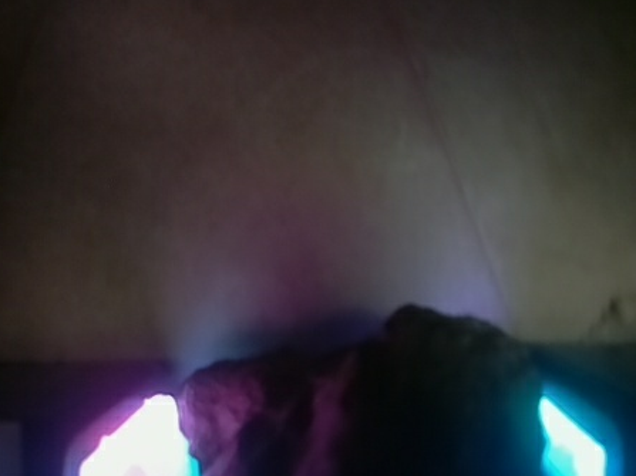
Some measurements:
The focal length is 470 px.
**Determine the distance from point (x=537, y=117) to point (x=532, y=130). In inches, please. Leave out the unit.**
0.1

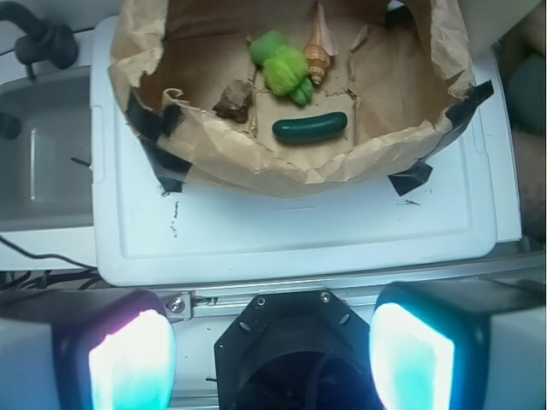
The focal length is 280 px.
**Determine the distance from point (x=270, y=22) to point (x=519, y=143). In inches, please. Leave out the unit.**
11.4

